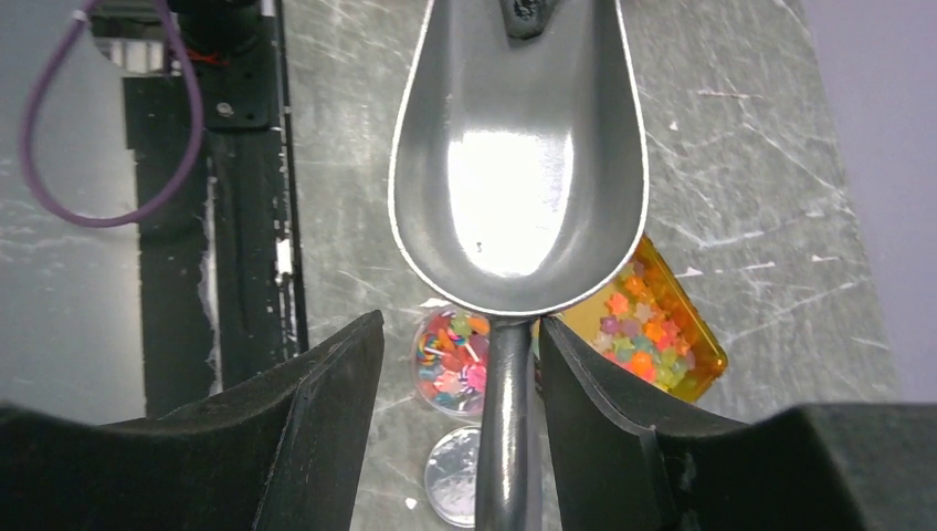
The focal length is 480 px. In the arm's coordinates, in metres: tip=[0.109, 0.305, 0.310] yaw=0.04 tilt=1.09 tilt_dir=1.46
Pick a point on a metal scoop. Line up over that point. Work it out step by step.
Metal scoop: pixel (518, 190)
Going straight down, the gripper lands at: (383, 349)
Error right in the image ≈ 0.025 m
Error up in the image ≈ 0.050 m
Image right, in the arm's axes = (cos(yaw), sin(yaw)) = (cos(0.04), sin(0.04)) = (0.999, 0.040)
Image up, in the arm's axes = (-sin(yaw), cos(yaw)) = (-0.040, 0.999)
Move = error right × image right + error up × image up = 0.025 × (0.999, 0.040) + 0.050 × (-0.040, 0.999) = (0.023, 0.051) m
New position = tip + move = (0.109, 0.305) + (0.023, 0.051) = (0.132, 0.356) m
Length of the move = √(0.023² + 0.051²) = 0.056 m
Lined up already (within 0.02 m)? 0.056 ≥ 0.02, so no
